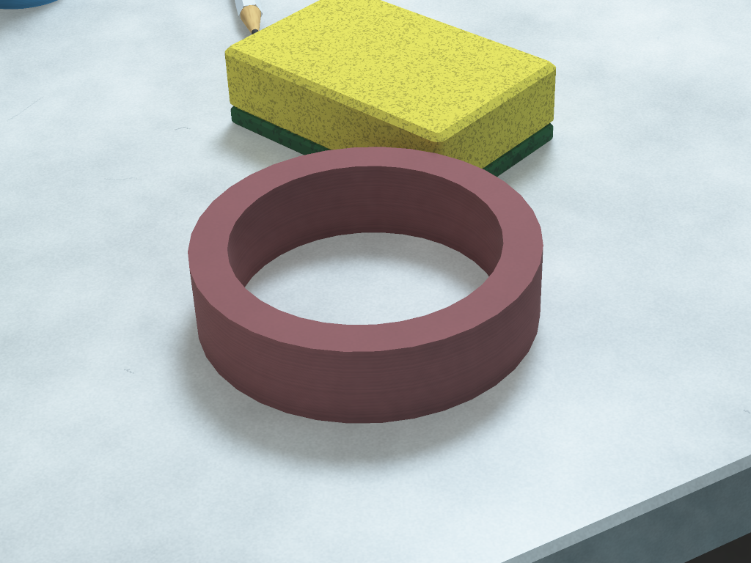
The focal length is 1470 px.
Need the closer of the point at x=571, y=396 and the sponge near x=390, y=86 to the camera. Answer: point at x=571, y=396
Which is nearest the camera out of the point at x=582, y=26 and the point at x=469, y=67? Answer: point at x=469, y=67
please estimate depth for the point at x=371, y=33
(in inches) No need to be exact. Leave out the unit. Answer: 19
Any idea how far the point at x=469, y=67 is from the sponge near x=390, y=86 in inches? No need to be exact. Leave out the unit. Answer: 1
Estimate the distance that separates the point at x=392, y=211 and the point at x=371, y=33. (in inches) No need to be exact. Leave out the unit. Answer: 3
